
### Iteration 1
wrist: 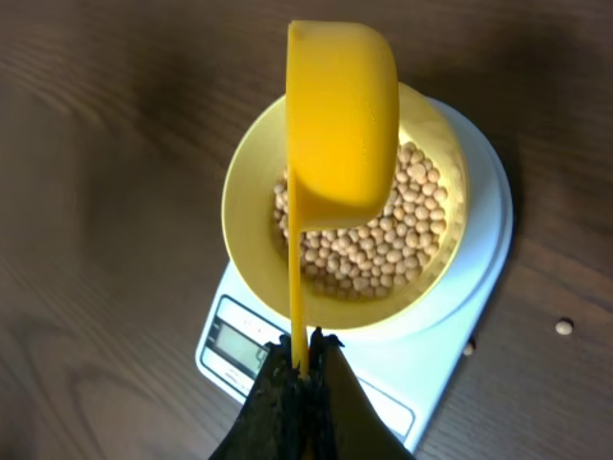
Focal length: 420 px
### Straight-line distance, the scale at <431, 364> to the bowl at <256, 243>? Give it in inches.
4.4

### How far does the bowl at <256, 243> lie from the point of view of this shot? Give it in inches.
8.7

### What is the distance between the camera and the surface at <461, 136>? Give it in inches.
8.4


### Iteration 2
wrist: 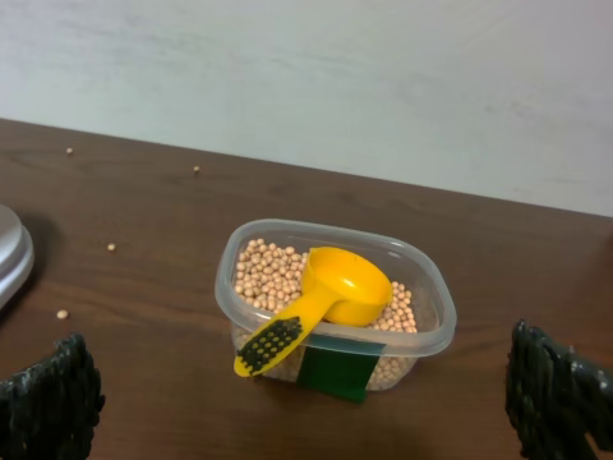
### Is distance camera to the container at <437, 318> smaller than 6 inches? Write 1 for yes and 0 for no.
0

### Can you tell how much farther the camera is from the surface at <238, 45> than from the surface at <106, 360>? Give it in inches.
10.1

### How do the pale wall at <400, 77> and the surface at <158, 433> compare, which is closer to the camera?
surface at <158, 433>

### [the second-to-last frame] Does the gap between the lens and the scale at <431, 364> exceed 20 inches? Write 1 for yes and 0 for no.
0


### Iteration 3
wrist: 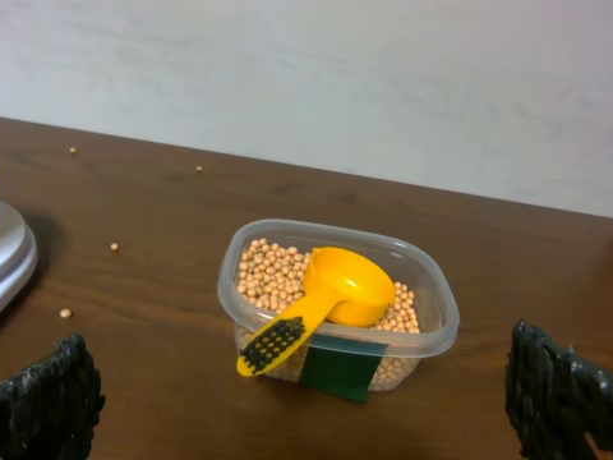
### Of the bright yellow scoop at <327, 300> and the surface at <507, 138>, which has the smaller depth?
bright yellow scoop at <327, 300>

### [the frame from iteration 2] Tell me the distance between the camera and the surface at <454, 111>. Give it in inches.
23.0

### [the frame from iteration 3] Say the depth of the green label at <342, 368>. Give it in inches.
10.4

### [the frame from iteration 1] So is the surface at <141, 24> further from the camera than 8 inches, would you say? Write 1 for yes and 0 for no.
1

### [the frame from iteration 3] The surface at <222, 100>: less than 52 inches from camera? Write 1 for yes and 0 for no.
1

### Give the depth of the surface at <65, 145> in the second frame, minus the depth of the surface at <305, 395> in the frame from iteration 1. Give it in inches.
18.2

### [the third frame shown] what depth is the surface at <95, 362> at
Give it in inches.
10.6

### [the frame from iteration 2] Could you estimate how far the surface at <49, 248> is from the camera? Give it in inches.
14.0

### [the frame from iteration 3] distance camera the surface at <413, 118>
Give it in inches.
23.1

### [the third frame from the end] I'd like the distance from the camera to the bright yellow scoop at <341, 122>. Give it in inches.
3.8

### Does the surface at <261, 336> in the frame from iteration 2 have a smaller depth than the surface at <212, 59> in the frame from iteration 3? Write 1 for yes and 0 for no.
1

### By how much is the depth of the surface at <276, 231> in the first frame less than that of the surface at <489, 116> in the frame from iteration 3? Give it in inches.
14.0

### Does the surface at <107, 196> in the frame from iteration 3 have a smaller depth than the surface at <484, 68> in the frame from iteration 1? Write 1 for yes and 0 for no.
0

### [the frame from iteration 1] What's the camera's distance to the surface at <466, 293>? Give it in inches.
8.1

